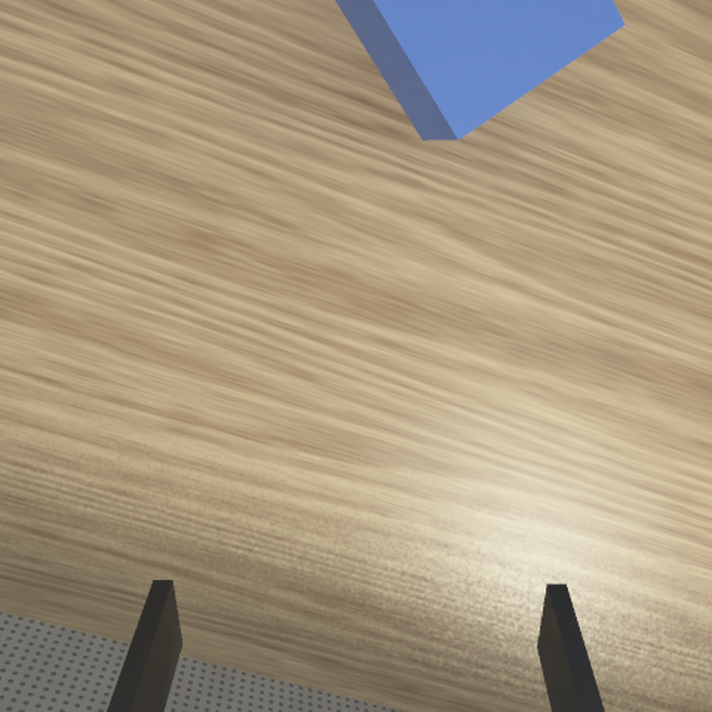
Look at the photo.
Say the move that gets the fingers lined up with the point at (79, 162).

Left by 10.6 centimetres / up by 4.7 centimetres.

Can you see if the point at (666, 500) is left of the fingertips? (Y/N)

N.

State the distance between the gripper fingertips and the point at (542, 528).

20.2 centimetres.

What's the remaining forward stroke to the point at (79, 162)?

16.9 centimetres.

